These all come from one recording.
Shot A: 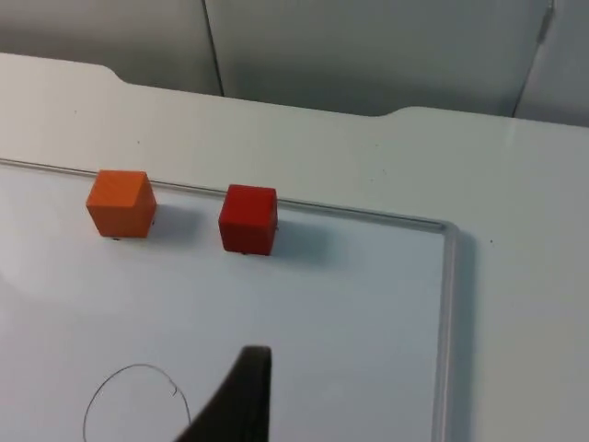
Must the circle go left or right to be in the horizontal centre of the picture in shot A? right
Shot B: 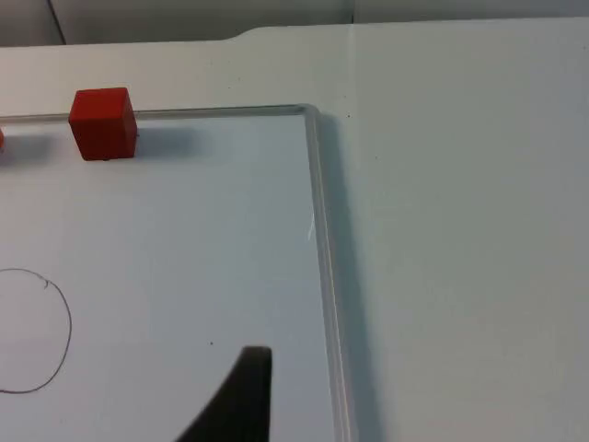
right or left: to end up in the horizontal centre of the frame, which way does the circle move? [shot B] right
